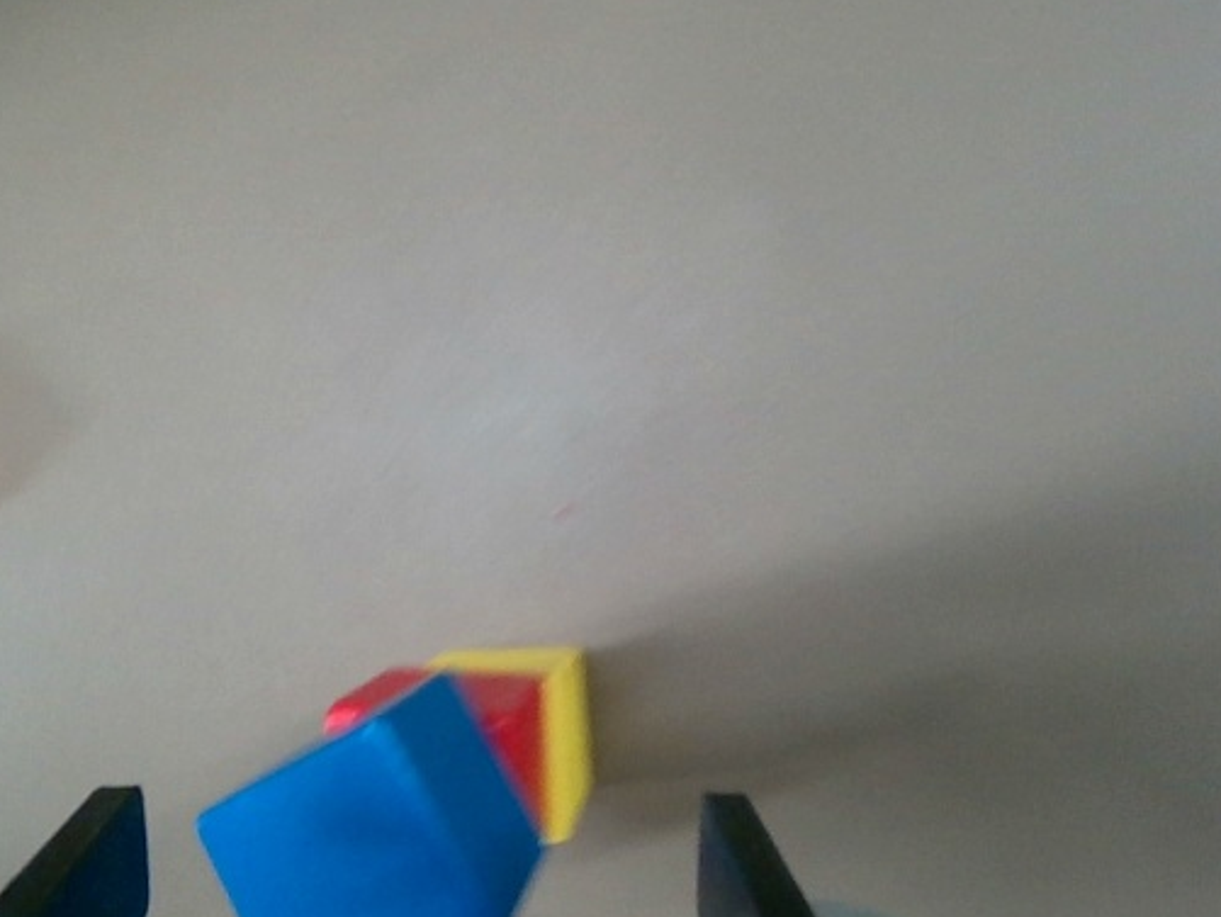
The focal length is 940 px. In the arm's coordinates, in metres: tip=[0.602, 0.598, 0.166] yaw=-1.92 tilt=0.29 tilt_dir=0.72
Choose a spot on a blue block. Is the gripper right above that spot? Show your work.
Blue block: pixel (378, 859)
Where the gripper would land: (447, 802)
Error right in the image ~ -0.011 m
Error up in the image ~ -0.008 m
Image right, in the arm's axes = (cos(yaw), sin(yaw)) = (cos(-1.92), sin(-1.92)) = (-0.342, -0.940)
Image up, in the arm's axes = (-sin(yaw), cos(yaw)) = (0.940, -0.342)
Move = error right * image right + error up * image up = -0.011 * (-0.342, -0.940) + (-0.008) * (0.940, -0.342) = (-0.004, 0.013) m
Target = tip + move = (0.602, 0.598) + (-0.004, 0.013) = (0.598, 0.611) m
Distance to move = sqrt((-0.004)**2 + 0.013**2) = 0.014 m
Lined up (within 0.02 m)? 0.014 < 0.02, so yes
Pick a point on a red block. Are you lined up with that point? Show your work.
Red block: pixel (507, 701)
Where the gripper would land: (447, 802)
Error right in the image ~ -0.007 m (as if seen from straight overhead; perspective puts the point's pixel right of the landing spot)
Error up in the image ~ 0.002 m
Image right, in the arm's axes = (cos(yaw), sin(yaw)) = (cos(-1.92), sin(-1.92)) = (-0.342, -0.940)
Image up, in the arm's axes = (-sin(yaw), cos(yaw)) = (0.940, -0.342)
Move = error right * image right + error up * image up = -0.007 * (-0.342, -0.940) + 0.002 * (0.940, -0.342) = (0.004, 0.006) m
Target = tip + move = (0.602, 0.598) + (0.004, 0.006) = (0.606, 0.604) m
Distance to move = sqrt(0.004**2 + 0.006**2) = 0.007 m
Lined up (within 0.02 m)? 0.007 < 0.02, so yes
